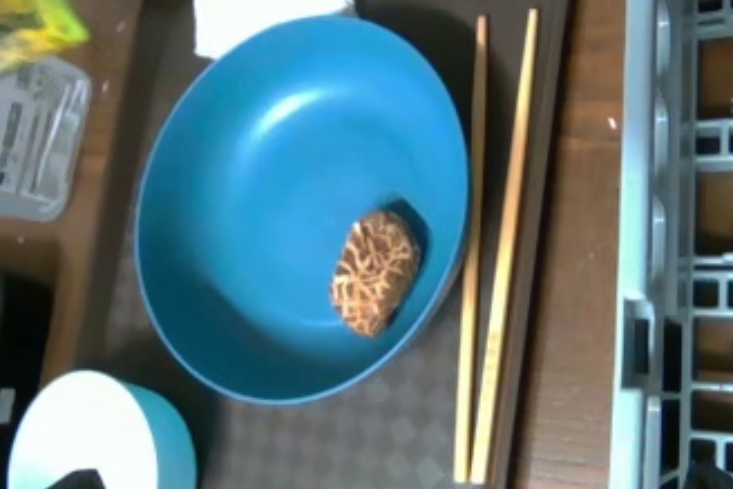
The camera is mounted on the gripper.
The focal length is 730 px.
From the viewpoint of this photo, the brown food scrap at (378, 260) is 36.7 centimetres away.
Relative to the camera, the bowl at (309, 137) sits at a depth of 42.6 centimetres.
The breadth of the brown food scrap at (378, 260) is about 4.0 centimetres.
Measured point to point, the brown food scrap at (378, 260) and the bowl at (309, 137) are 10.2 centimetres apart.
